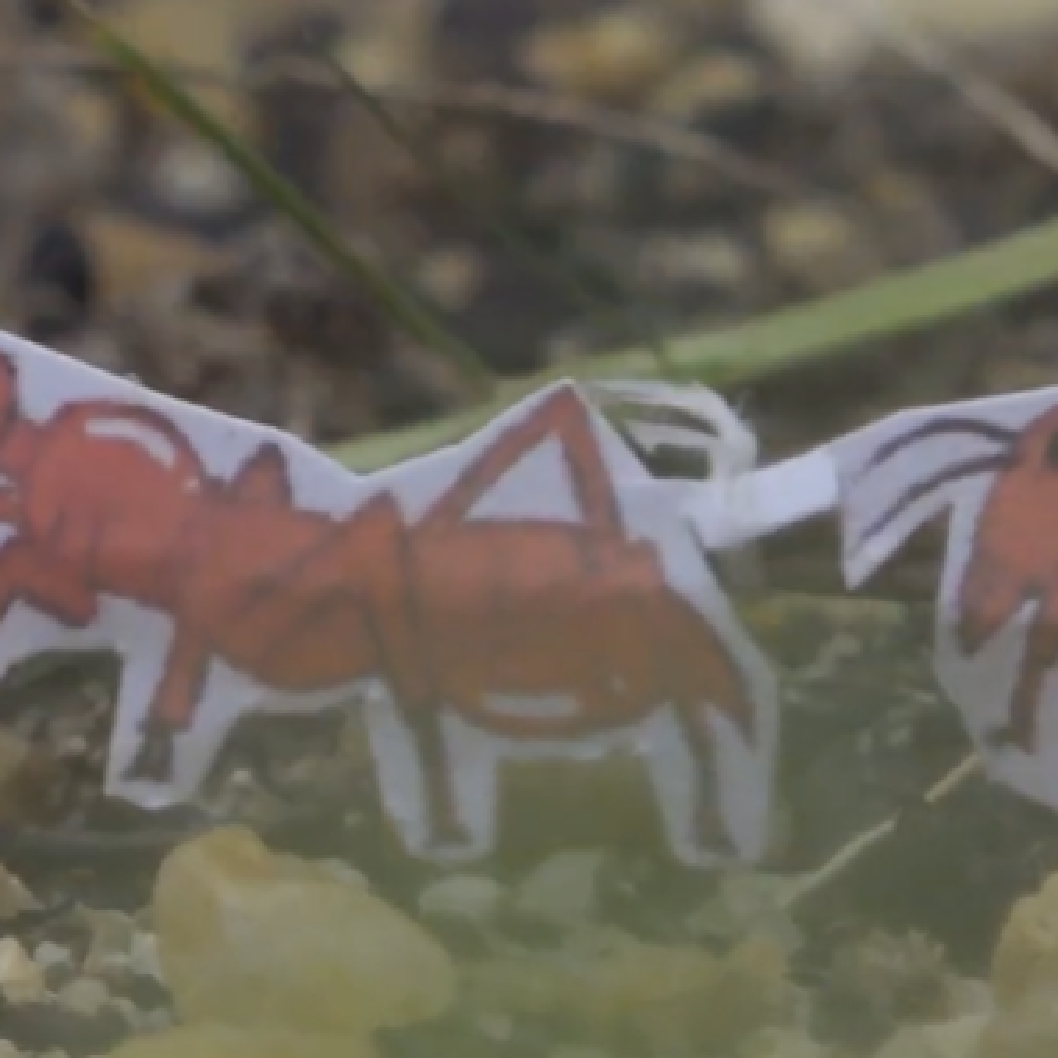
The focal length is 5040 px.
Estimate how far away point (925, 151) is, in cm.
33.9
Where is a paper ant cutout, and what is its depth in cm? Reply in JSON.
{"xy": [229, 574], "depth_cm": 20.7}
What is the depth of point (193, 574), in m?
0.21
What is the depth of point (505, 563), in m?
0.21
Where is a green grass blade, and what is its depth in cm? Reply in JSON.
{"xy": [925, 288], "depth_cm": 25.4}
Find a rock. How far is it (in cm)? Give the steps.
Position in the image: (290, 945)
Edges: (151, 900), (455, 998)
Size in the image = √((455 − 151)² + (998 − 900)²) = 319 px
Physical size ≈ 1.3 cm
Distance = focal length × physical size / size in the image = 5040 × 1.3 / 319 = 20.5 cm
